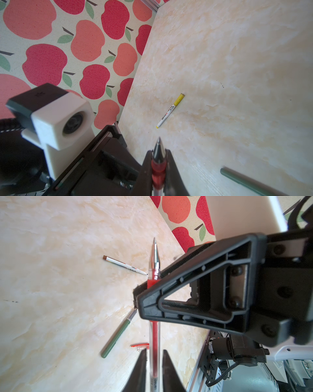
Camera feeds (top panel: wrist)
Relative to the gripper, how far over to the left or right is the red pen @ (158, 169) in millimetres?
Answer:
1 millimetre right.
